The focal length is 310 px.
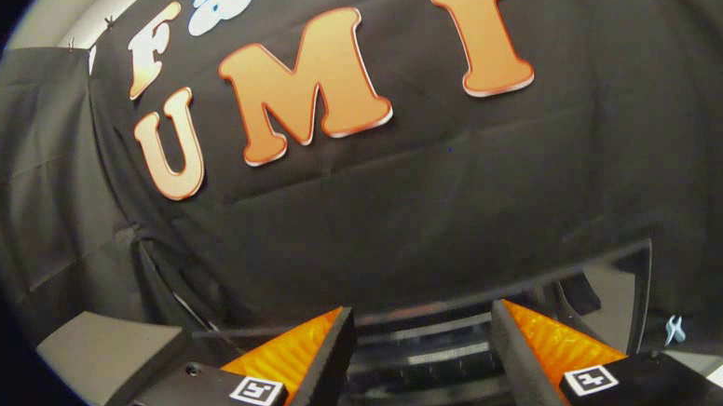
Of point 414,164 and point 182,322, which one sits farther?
point 182,322

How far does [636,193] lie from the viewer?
0.53 meters

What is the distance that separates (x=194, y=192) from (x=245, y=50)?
50.2 centimetres

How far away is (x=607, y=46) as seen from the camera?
0.45m

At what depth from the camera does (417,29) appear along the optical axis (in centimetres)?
57.7

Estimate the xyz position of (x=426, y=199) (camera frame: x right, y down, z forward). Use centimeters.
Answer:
(14.9, -0.8, 69.5)

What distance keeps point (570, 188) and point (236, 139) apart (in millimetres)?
863

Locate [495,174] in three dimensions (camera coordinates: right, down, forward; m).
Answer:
(0.298, -0.072, 0.634)

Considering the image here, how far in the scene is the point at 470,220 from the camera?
67.8 cm

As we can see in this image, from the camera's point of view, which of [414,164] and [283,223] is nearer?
[414,164]

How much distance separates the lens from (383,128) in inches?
26.33

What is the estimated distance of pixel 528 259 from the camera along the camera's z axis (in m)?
0.66

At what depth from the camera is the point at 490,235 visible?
2.214 feet

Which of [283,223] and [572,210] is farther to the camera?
[283,223]

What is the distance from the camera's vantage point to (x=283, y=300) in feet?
3.00

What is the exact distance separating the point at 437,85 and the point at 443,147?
0.16 meters

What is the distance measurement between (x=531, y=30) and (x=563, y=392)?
76.0cm

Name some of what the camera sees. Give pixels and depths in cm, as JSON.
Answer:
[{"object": "black cloth wall", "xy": [391, 195], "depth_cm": 71.5}]
